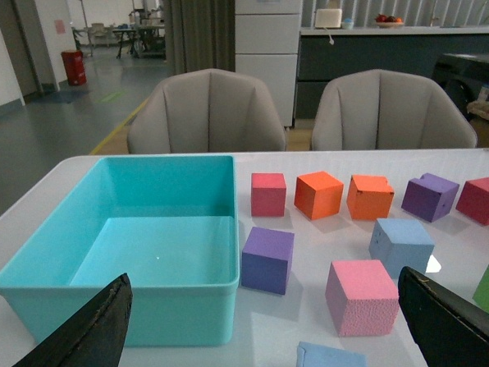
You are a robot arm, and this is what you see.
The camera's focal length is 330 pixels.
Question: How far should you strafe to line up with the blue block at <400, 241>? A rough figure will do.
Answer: right 22 cm

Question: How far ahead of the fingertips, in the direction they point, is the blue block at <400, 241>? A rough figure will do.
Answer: 26 cm

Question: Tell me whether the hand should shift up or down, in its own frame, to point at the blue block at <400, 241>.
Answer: down

